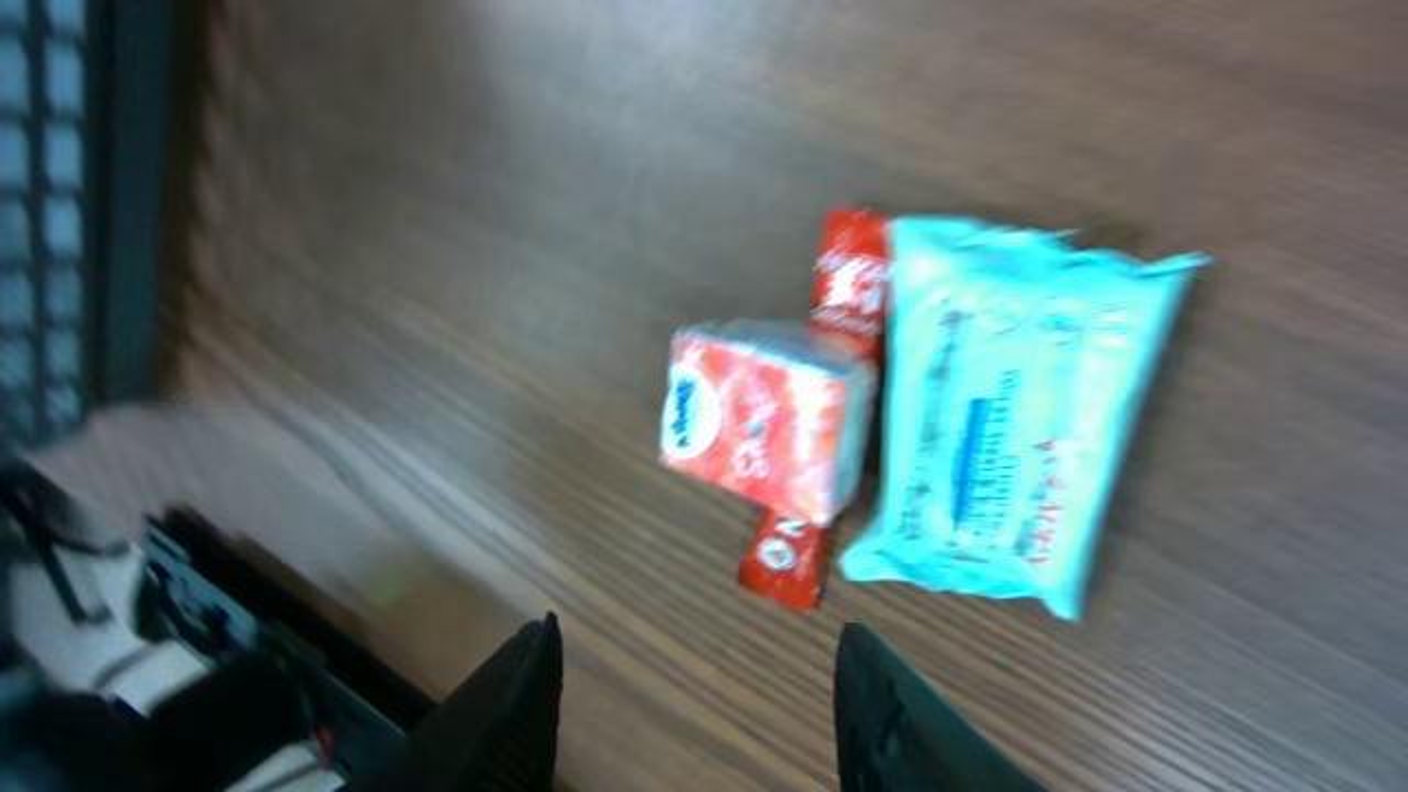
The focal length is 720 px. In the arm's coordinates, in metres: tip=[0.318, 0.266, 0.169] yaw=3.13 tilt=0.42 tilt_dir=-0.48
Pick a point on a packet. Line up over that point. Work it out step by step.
Packet: at (1028, 320)
Going straight down, the gripper lands at: (882, 386)
Offset right in the image ≈ 0.044 m
Offset up in the image ≈ 0.028 m
Image right, in the arm's axes = (cos(yaw), sin(yaw)) = (cos(3.13), sin(3.13)) = (-1.000, 0.012)
Image up, in the arm's axes = (-sin(yaw), cos(yaw)) = (-0.012, -1.000)
Move = offset right × image right + offset up × image up = 0.044 × (-1.000, 0.012) + 0.028 × (-0.012, -1.000) = (-0.044, -0.027) m
Goal = tip + move = (0.318, 0.266) + (-0.044, -0.027) = (0.274, 0.239) m
Distance to move = √((-0.044)² + (-0.027)²) = 0.052 m
Lined up already (within 0.02 m)? 0.052 ≥ 0.02, so no
